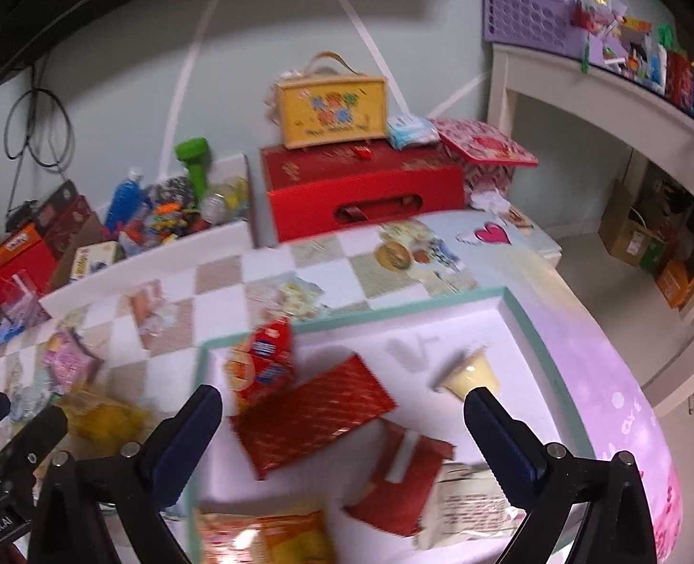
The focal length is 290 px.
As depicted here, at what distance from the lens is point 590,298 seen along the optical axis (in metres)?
0.874

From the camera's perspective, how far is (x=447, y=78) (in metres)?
0.556

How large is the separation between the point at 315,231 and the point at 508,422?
1.291ft

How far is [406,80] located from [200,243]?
1.852 ft

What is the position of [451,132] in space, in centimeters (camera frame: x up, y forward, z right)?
(30.4, 51.0, 21.2)

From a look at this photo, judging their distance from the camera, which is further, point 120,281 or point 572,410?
point 120,281

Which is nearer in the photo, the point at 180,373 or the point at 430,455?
the point at 430,455

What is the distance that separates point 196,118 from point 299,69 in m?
0.231

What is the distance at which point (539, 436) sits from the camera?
173 millimetres

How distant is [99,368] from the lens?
0.240 m

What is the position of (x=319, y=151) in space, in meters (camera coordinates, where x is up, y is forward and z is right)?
(0.249, 0.515, -0.051)

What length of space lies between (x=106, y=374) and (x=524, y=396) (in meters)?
0.427

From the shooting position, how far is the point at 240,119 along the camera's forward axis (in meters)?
0.517

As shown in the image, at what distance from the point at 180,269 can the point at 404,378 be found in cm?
30.8

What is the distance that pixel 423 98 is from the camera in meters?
0.587

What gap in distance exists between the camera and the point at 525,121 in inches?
27.20

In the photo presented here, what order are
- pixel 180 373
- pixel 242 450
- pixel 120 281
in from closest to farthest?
1. pixel 242 450
2. pixel 180 373
3. pixel 120 281

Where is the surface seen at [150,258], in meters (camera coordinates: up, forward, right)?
(0.036, 0.330, -0.264)

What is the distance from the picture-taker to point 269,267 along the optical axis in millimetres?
333

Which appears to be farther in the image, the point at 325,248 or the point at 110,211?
the point at 110,211

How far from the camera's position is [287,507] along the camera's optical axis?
0.158 metres

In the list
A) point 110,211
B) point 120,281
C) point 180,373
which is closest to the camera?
point 180,373

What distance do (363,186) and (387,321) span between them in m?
0.253
